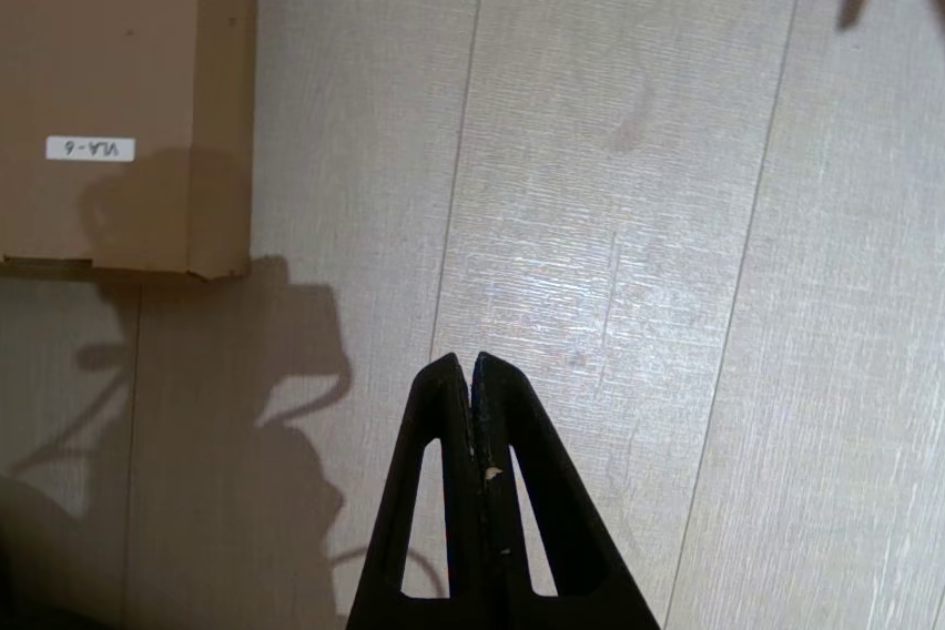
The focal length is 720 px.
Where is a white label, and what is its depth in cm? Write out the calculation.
Position in the image: (90, 149)
Edge pixels: (45, 147), (134, 150)
Size in the image = sqrt((134 - 45)^2 + (150 - 147)^2) = 89 px
Physical size: about 4.1 cm
Distance from the camera = focal length * physical size / size in the image = 720 * 4.1 / 89 = 33.2 cm
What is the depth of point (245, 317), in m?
0.49
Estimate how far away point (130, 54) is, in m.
0.32
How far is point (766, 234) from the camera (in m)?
0.47
